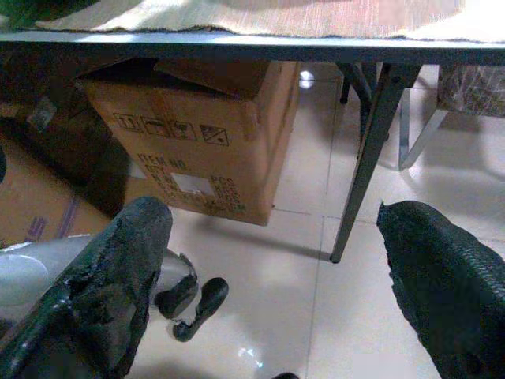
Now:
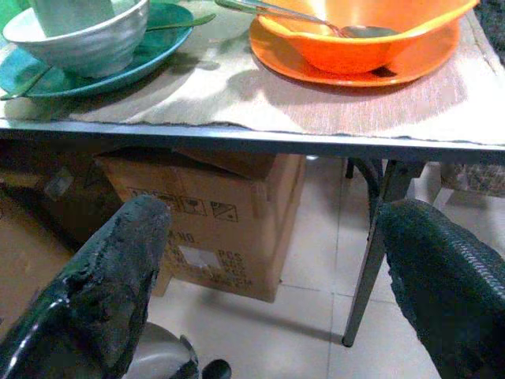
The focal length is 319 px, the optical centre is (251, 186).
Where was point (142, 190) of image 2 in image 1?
[129, 116]
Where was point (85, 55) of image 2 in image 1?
out of view
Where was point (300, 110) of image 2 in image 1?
[288, 10]
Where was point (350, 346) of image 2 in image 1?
[337, 262]
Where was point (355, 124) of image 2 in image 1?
[348, 24]
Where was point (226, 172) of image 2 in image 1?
[215, 93]
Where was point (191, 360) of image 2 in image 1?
[190, 274]
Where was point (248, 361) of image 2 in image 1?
[243, 277]
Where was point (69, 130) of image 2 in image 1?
[37, 39]
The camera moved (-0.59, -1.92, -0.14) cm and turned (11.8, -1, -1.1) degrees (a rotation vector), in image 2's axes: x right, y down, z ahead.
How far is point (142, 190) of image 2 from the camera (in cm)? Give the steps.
Match in image 1: (129, 116)
Lens distortion: small
Corrected for the turn = (129, 116) rotated by (-11.8, 1, 1.1) degrees = (139, 181)
Disparity in y = 181 - 190 = -9 px, too small to triangulate
Depth ≈ 63.8 cm
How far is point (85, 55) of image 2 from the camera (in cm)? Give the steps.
Match in image 1: out of view, so can't triangulate
Depth ≈ 31.4 cm
